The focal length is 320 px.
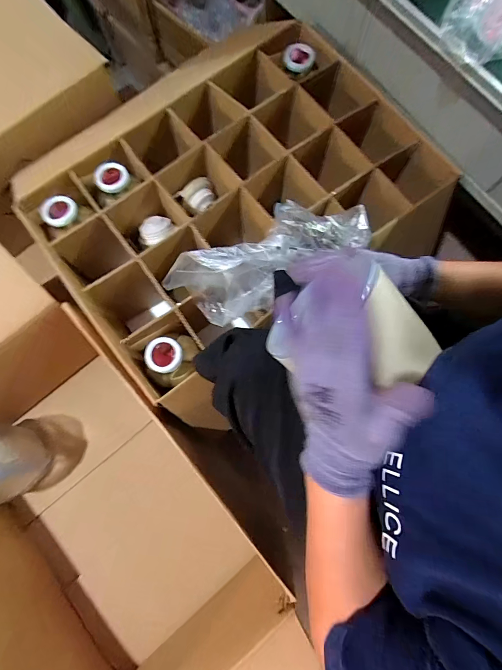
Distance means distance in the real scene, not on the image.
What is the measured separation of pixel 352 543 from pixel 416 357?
173mm

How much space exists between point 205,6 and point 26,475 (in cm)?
165.1

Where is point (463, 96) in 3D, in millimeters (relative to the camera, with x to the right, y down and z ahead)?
(353, -396, 544)

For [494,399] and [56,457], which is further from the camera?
[56,457]

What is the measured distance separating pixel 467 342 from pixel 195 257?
0.328 metres

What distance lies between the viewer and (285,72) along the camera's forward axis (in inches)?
26.75

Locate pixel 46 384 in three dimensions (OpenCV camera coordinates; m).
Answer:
(-0.502, 0.121, 0.777)

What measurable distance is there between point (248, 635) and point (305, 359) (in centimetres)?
49.8

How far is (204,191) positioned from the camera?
26.09 inches

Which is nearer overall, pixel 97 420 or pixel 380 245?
pixel 380 245

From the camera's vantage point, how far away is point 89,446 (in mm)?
781

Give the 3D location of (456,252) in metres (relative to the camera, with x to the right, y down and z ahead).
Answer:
(0.622, -0.251, 0.984)

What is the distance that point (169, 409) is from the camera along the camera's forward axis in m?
0.529

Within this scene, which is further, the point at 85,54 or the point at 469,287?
the point at 85,54

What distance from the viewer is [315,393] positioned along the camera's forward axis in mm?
244

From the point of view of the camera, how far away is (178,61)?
1.236m

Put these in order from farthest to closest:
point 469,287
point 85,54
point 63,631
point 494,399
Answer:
point 85,54, point 63,631, point 469,287, point 494,399

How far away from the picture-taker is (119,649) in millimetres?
694

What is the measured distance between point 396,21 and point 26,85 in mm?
929

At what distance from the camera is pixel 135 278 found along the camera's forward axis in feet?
1.947

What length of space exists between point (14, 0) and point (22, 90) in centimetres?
18.7

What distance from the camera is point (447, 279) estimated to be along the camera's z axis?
0.404 metres

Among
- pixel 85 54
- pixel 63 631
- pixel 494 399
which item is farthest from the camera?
pixel 85 54
